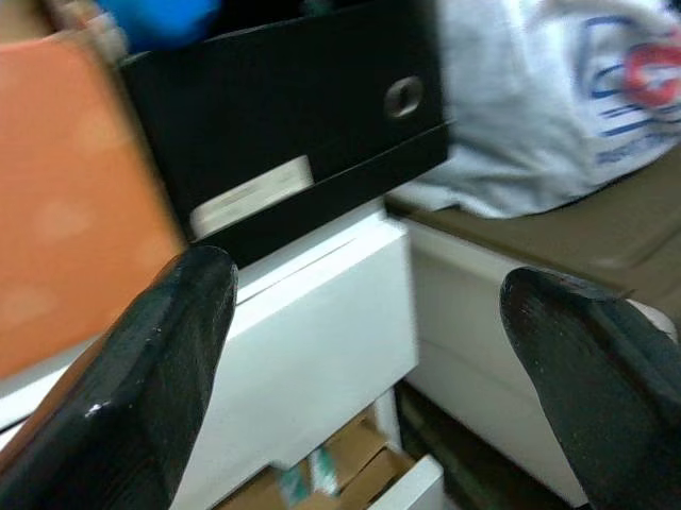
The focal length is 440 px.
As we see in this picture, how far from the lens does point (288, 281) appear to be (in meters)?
0.295

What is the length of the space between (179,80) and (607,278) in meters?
0.284

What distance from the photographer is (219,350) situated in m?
0.092

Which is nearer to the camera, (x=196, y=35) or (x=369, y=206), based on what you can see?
(x=196, y=35)

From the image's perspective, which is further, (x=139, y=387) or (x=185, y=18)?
(x=185, y=18)

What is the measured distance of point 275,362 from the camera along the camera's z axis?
0.994 feet

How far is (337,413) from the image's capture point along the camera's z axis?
1.211ft

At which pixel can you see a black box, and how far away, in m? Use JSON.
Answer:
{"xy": [288, 126], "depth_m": 0.248}

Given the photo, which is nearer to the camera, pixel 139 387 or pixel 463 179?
pixel 139 387

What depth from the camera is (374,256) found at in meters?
0.324

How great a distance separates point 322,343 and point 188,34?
0.220 meters

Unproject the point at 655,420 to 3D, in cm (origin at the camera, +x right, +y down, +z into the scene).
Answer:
(4.2, 2.2, 5.8)

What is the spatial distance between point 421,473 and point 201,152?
1.414 ft

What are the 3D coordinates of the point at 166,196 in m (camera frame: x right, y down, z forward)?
(-0.094, -0.032, 0.229)

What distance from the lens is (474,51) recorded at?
371 mm

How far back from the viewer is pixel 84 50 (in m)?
0.183

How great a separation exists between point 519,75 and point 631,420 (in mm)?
351

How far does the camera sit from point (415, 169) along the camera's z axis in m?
0.324
